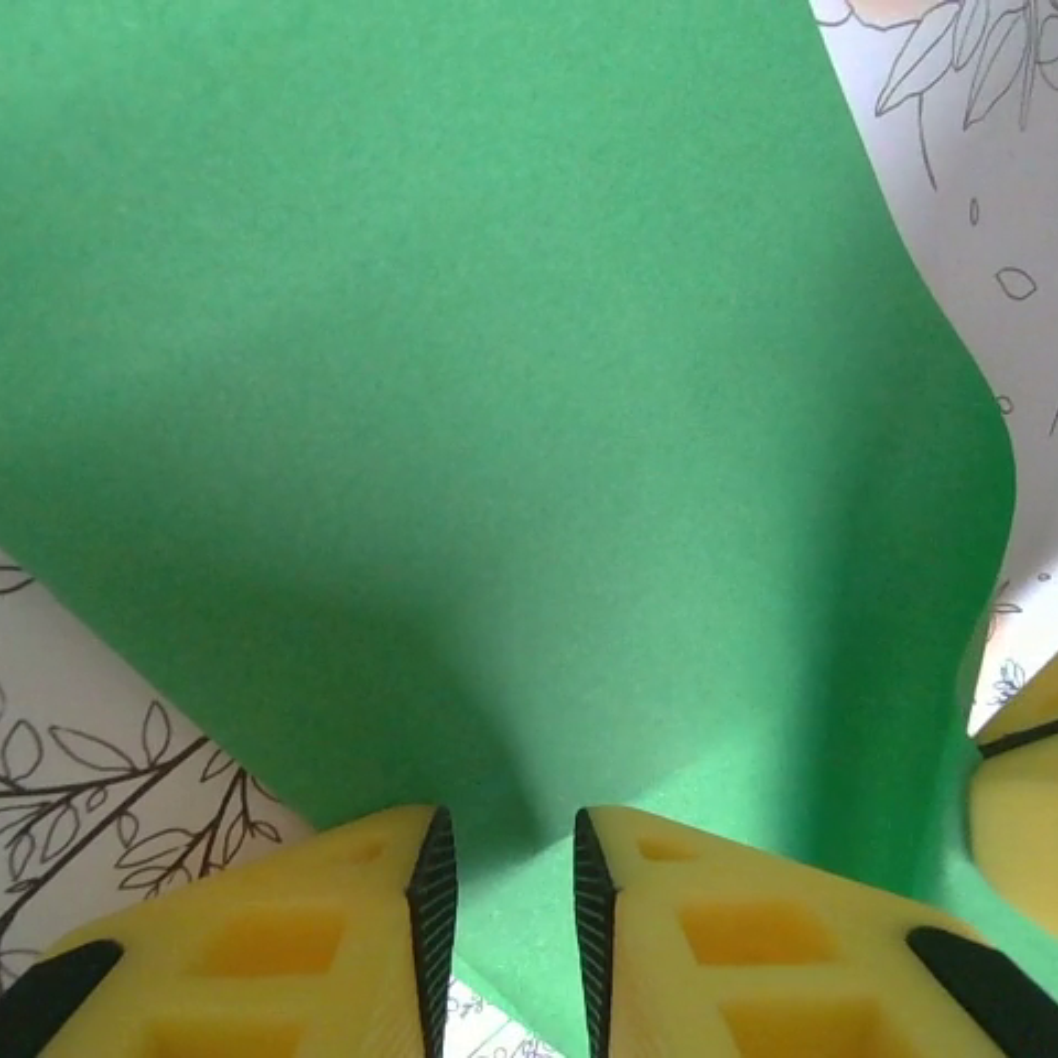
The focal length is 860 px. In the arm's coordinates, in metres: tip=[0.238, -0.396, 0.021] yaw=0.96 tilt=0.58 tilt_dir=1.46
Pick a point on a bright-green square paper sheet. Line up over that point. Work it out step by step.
Bright-green square paper sheet: at (468, 380)
Where the gripper would land: (498, 830)
Offset right in the image ≈ -0.003 m
Offset up in the image ≈ 0.050 m
Image right, in the arm's axes = (cos(yaw), sin(yaw)) = (cos(0.96), sin(0.96)) = (0.574, 0.819)
Image up, in the arm's axes = (-sin(yaw), cos(yaw)) = (-0.819, 0.574)
Move = offset right × image right + offset up × image up = -0.003 × (0.574, 0.819) + 0.050 × (-0.819, 0.574) = (-0.043, 0.026) m
Goal = tip + move = (0.238, -0.396) + (-0.043, 0.026) = (0.195, -0.370) m
Distance to move = √((-0.043)² + 0.026²) = 0.050 m
Lined up to begin with (within 0.02 m)? 0.050 ≥ 0.02, so no
